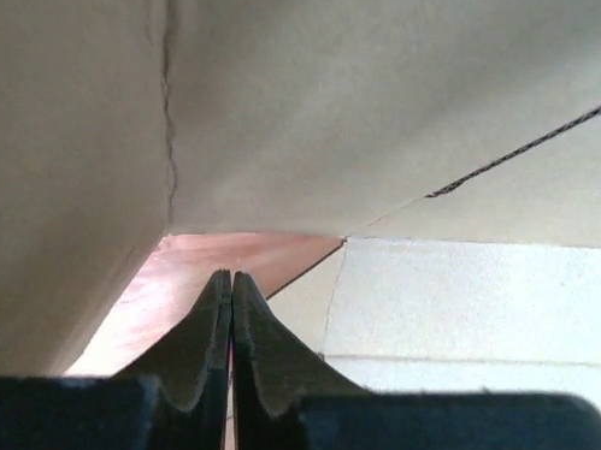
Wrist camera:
Prompt: Looking at this photo, what's the depth of the spot at pixel (502, 188)? Use a full sentence.
Response: The z-distance from the camera to the spot at pixel (502, 188) is 22.1 centimeters.

Prompt: From the camera, how far is the spot at pixel (365, 225)? Use a full sentence.
Response: From the viewpoint of this photo, the spot at pixel (365, 225) is 22.6 centimeters away.

Prompt: Estimate the camera's range to the spot at pixel (286, 226). Use a full sentence.
Response: Along the camera's viewing axis, the spot at pixel (286, 226) is 21.7 centimeters out.

Prompt: What's the depth of the spot at pixel (316, 221) in this frame? Use a full sentence.
Response: Looking through the camera, the spot at pixel (316, 221) is about 21.9 centimeters away.

